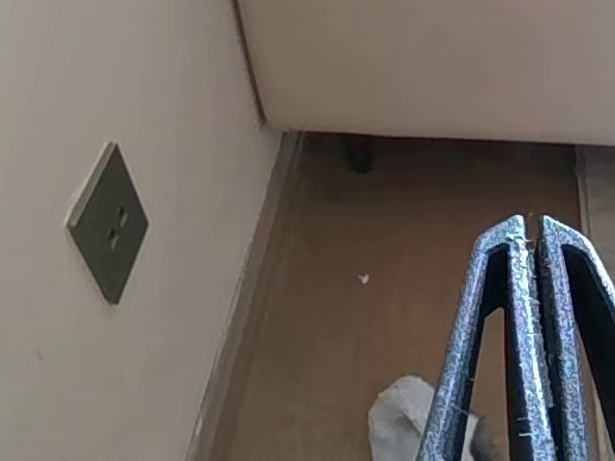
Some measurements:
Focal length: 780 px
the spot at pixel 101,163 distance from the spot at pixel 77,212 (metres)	0.05
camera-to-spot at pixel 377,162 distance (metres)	1.14
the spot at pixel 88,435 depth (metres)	0.57
